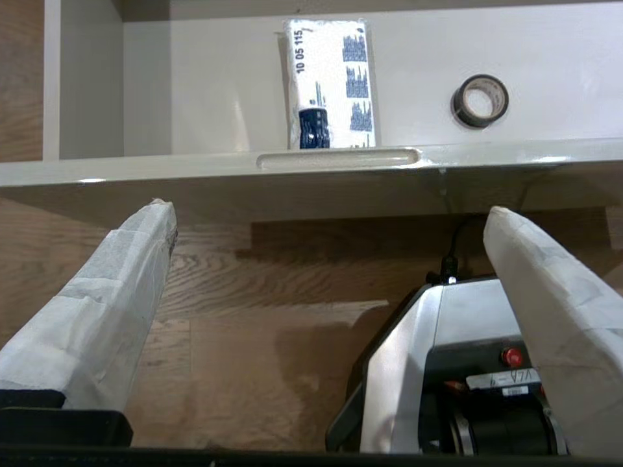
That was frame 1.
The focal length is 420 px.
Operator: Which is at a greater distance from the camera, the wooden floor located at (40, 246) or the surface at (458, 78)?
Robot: The wooden floor located at (40, 246)
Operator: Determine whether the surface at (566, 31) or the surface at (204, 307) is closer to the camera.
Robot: The surface at (566, 31)
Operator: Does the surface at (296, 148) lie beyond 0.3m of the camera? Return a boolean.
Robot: True
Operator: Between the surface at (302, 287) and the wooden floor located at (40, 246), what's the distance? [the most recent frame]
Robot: About 0.56m
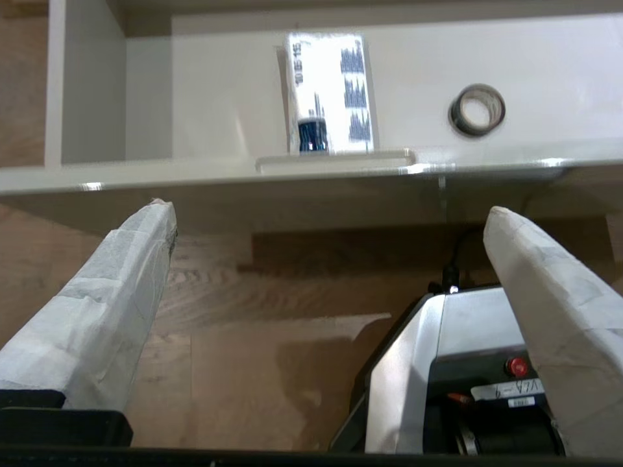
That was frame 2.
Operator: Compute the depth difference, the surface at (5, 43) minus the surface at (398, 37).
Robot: About 0.41m
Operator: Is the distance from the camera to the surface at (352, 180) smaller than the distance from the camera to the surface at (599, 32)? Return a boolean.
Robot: True
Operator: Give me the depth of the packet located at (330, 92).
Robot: About 0.50m
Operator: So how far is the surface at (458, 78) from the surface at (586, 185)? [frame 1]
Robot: About 0.22m
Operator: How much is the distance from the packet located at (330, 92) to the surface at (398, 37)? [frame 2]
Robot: About 0.14m
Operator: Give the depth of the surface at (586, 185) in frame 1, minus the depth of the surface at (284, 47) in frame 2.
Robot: -0.15m
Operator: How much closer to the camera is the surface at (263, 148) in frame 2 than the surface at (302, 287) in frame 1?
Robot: 0.36m
